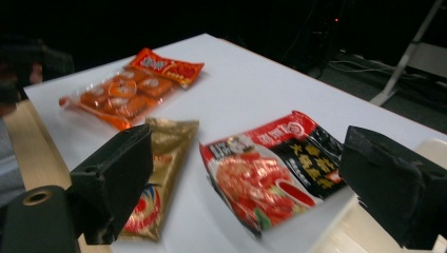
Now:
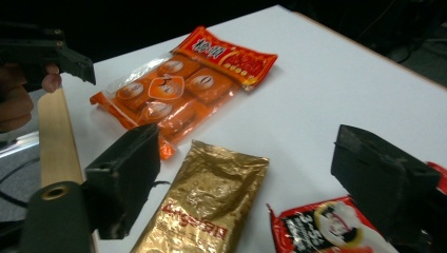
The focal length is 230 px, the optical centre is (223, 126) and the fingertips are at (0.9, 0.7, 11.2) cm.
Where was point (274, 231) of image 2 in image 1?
[202, 152]
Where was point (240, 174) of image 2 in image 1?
[180, 132]
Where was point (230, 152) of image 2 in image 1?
[172, 121]
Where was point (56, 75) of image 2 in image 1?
[39, 70]
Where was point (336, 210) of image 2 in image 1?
[240, 139]
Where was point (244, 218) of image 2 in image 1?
[183, 153]
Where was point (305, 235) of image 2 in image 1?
[220, 151]
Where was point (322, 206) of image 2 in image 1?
[231, 138]
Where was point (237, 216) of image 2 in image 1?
[179, 151]
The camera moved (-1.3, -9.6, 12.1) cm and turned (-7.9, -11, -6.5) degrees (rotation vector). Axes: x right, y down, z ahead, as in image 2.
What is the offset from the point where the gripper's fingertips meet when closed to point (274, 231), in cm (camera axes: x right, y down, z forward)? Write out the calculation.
Match in image 1: (202, 152)
Lens distortion: small
Corrected for the turn = (202, 152) rotated by (7.9, 11, 6.5) degrees = (245, 120)
Disparity in y = 120 − 231 = -111 px
Pixels from centre = 120 − 126 = -6 px
Depth = (focal length × move down − pixels from centre × move ahead) / disparity = (230 × (-9.6) − (-6) × 12.1) / (-111) = (-2208 − (-72.6)) / (-111) = -2135.4 / (-111) = 19.2 cm
Right of the camera = (x − centre x) × depth / focal length = (274 − 223) × 19.2 / 230 = 4.3 cm
Down from the camera = (y − centre y) × depth / focal length = (231 − 126) × 19.2 / 230 = 8.8 cm
Offset = (right, down, depth) − fingertips = (4.3, 8.8, 19.2) − (0.9, 0.7, 11.2) = (3.4, 8.1, 8.0) cm
Between the fingers? no
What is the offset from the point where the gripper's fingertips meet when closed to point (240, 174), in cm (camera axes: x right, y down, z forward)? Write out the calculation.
Match in image 1: (180, 132)
Lens distortion: small
Corrected for the turn = (180, 132) rotated by (7.9, 11, 6.5) degrees = (226, 98)
Disparity in y = 98 − 174 = -76 px
Pixels from centre = 98 − 126 = -28 px
Depth = (focal length × move down − pixels from centre × move ahead) / disparity = (230 × (-9.6) − (-28) × 12.1) / (-76) = (-2208 − (-338.8)) / (-76) = -1869.2 / (-76) = 24.6 cm
Right of the camera = (x − centre x) × depth / focal length = (240 − 223) × 24.6 / 230 = 1.8 cm
Down from the camera = (y − centre y) × depth / focal length = (174 − 126) × 24.6 / 230 = 5.1 cm
Offset = (right, down, depth) − fingertips = (1.8, 5.1, 24.6) − (0.9, 0.7, 11.2) = (0.9, 4.4, 13.4) cm
Between the fingers? no
